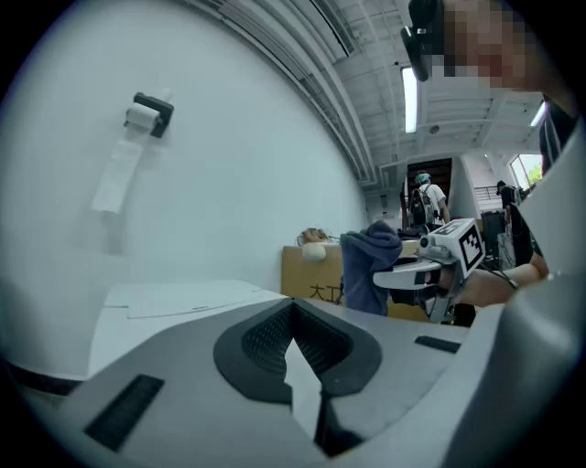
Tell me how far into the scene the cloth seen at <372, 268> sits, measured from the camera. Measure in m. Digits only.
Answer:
0.17
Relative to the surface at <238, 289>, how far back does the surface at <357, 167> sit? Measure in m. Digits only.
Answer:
2.28
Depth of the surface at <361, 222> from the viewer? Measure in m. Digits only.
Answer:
2.89
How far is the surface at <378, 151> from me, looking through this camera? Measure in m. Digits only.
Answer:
2.37
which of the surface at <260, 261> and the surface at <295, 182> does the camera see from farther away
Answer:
surface at <295, 182>
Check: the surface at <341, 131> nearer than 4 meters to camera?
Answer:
yes
